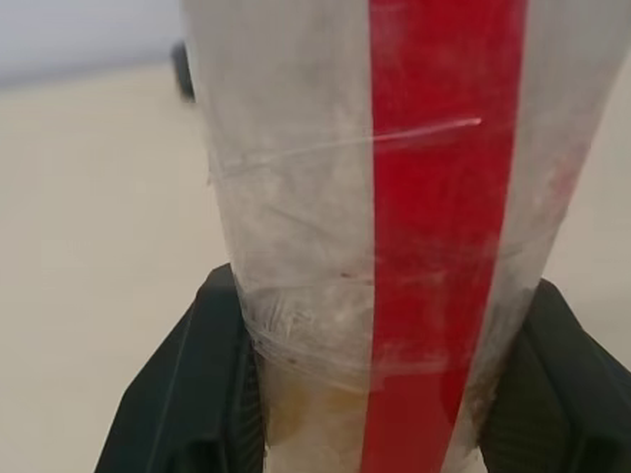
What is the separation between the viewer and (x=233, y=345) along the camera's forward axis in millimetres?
65

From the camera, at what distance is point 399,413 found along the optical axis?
0.225ft

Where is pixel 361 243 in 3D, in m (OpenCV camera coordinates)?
(0.005, 0.001, 0.059)

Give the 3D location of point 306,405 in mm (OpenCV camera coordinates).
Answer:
(-1, 21, 70)

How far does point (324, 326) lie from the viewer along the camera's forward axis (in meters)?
0.064

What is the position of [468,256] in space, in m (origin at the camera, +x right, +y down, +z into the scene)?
(0.016, 0.002, 0.059)

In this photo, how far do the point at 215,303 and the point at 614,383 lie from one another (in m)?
0.047

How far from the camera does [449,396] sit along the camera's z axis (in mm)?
68

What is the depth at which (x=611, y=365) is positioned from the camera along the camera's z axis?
0.064 m

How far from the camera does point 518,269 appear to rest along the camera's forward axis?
0.063 meters

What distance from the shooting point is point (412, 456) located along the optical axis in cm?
7.3

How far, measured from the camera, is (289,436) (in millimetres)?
75

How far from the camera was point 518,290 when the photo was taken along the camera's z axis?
0.065 meters
